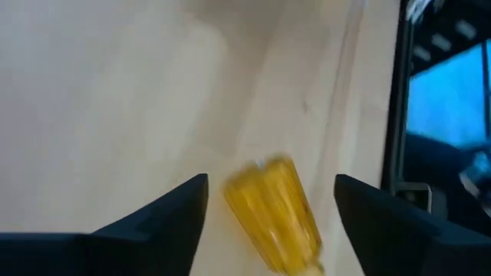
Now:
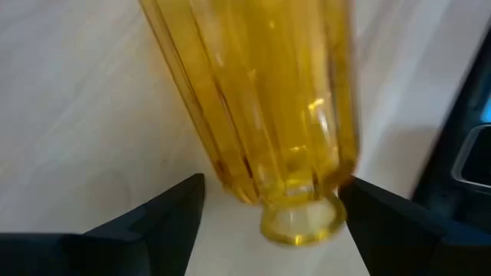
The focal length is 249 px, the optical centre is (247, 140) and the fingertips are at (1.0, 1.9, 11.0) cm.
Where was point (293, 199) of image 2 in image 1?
[298, 269]
